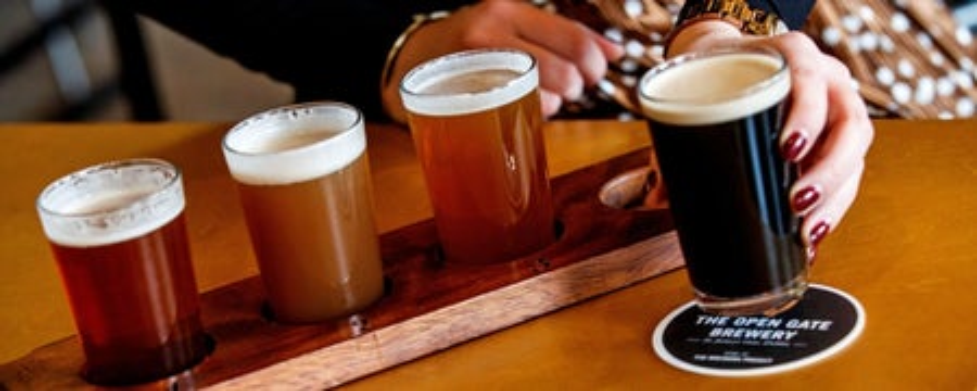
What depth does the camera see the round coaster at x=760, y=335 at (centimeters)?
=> 104.9 centimeters
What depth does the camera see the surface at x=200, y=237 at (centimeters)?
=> 125.8 centimeters
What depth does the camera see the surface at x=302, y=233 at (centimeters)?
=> 106.7 centimeters
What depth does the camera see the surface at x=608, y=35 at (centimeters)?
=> 138.9 centimeters
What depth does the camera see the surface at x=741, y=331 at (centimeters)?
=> 105.5 centimeters
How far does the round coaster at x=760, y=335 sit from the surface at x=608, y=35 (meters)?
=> 0.377 meters
